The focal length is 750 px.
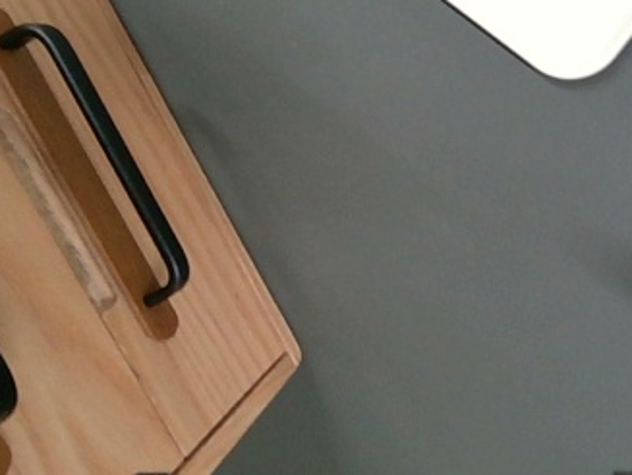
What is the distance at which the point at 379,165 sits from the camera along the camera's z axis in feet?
1.701

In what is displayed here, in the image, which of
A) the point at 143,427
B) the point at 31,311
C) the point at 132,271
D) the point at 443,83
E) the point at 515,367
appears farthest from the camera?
the point at 515,367

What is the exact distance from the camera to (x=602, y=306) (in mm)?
494

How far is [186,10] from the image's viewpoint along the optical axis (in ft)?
1.749

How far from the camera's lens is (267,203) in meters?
0.555

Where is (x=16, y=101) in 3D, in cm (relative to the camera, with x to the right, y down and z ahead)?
(-15.9, -7.4, 42.7)

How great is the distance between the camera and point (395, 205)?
20.58 inches

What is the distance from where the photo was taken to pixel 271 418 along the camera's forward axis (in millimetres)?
607

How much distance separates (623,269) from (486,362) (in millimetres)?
121

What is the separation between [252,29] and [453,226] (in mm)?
193

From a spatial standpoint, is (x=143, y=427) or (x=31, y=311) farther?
(x=143, y=427)

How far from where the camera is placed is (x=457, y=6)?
0.466 metres

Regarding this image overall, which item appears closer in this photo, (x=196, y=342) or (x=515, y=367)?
(x=196, y=342)

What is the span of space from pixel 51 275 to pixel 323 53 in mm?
228

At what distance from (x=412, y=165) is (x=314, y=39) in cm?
10.8

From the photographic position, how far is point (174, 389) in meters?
0.440

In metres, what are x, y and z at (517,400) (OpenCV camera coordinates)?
(0.148, 0.121, 0.534)

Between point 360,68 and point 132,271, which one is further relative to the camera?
point 360,68

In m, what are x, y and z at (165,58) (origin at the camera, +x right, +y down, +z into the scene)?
(-0.105, -0.127, 0.549)

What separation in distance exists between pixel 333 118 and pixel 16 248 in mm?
223

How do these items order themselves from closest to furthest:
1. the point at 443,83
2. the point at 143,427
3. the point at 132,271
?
1. the point at 143,427
2. the point at 132,271
3. the point at 443,83

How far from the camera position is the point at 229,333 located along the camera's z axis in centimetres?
50.6

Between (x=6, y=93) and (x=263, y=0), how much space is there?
0.176 metres
